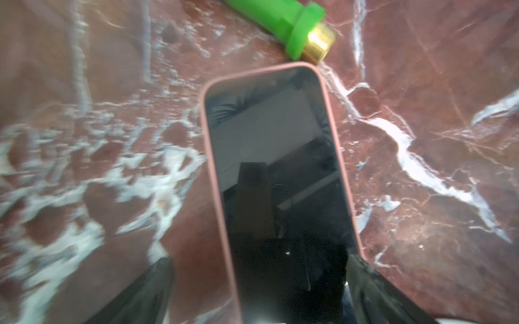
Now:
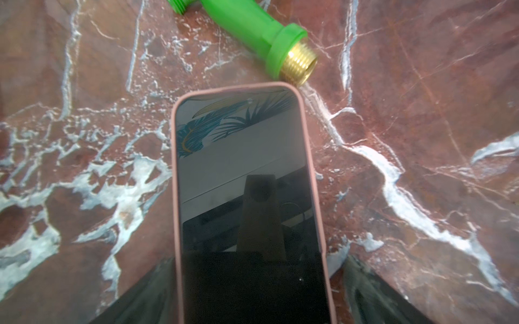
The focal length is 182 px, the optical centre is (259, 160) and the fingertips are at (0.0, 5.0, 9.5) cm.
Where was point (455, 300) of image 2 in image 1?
[461, 243]
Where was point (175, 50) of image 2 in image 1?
[190, 36]
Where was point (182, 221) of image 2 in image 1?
[223, 201]
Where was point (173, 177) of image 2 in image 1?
[209, 162]
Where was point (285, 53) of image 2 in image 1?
[307, 34]
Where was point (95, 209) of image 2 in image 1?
[133, 201]
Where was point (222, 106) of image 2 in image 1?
[248, 90]
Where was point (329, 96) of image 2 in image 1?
[344, 73]
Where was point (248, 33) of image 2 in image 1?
[266, 14]
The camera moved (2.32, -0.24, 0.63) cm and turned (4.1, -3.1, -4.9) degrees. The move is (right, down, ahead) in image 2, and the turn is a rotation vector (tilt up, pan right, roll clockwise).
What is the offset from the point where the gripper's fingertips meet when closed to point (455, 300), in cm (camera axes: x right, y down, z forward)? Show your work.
In image 1: (461, 243)
Lens distortion: small
Corrected for the turn = (461, 243) rotated by (-4.1, 3.1, 4.9) degrees = (484, 285)
Parallax in x = 484 - 455 = 29 px
Pixels from centre = 484 - 259 = 225 px
Depth = (focal length · move right - pixels from centre · move ahead) / parallax = (182 · 2.32 - 225 · 0.63) / 29 = (422.24 - 141.75) / 29 = 280.49 / 29 = 9.7 cm
Right of the camera ≈ 10.5 cm
Down from the camera ≈ 7.0 cm
From the fingertips = (right, down, depth) - fingertips = (10.5, 7.0, 9.7) - (0.0, 5.0, 9.5) = (10.5, 2.0, 0.2) cm
If I closed now, would that point be between the fingertips? no
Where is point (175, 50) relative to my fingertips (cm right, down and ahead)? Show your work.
In image 1: (190, 36)
Lens distortion: small
Corrected for the turn = (190, 36) rotated by (-4.1, 3.1, 4.9) degrees = (213, 51)
Parallax in x = 213 - 175 = 38 px
Pixels from centre = 213 - 259 = -46 px
Depth = (focal length · move right - pixels from centre · move ahead) / parallax = (182 · 2.32 - (-46) · 0.63) / 38 = (422.24 - (-28.98)) / 38 = 451.22 / 38 = 11.9 cm
Right of the camera ≈ -5.5 cm
Down from the camera ≈ -6.8 cm
From the fingertips = (right, down, depth) - fingertips = (-5.5, -6.8, 11.9) - (0.0, 5.0, 9.5) = (-5.5, -11.8, 2.4) cm
If I closed now, would that point be between the fingertips? no
